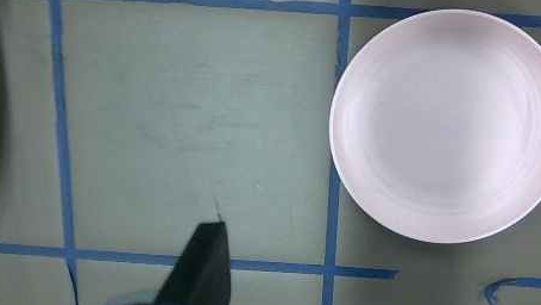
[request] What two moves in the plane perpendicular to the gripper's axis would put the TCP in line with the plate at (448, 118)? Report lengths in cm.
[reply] It's 6.0 centimeters to the right and 4.0 centimeters down in the gripper's frame.
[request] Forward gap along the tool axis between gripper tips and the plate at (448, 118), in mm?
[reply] Around 305 millimeters to go.
